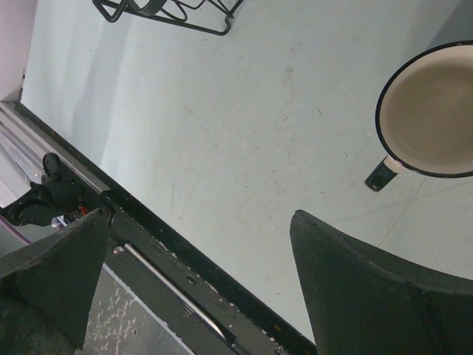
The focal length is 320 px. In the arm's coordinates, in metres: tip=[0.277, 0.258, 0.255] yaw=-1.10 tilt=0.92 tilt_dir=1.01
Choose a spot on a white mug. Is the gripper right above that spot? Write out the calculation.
White mug: at (444, 110)
Going straight down, the gripper lands at: (323, 166)
Offset right in the picture: about 0.103 m
Offset up in the picture: about 0.057 m
Picture right, in the arm's axes = (cos(yaw), sin(yaw)) = (cos(-1.10), sin(-1.10)) = (0.454, -0.891)
Picture up, in the arm's axes = (-sin(yaw), cos(yaw)) = (0.891, 0.454)
Move = offset right * picture right + offset up * picture up = 0.103 * (0.454, -0.891) + 0.057 * (0.891, 0.454) = (0.098, -0.066) m
New position = tip + move = (0.277, 0.258) + (0.098, -0.066) = (0.375, 0.192) m
Length of the move = sqrt(0.098^2 + (-0.066)^2) = 0.118 m
Lined up (within 0.02 m)? 0.118 >= 0.02, so no
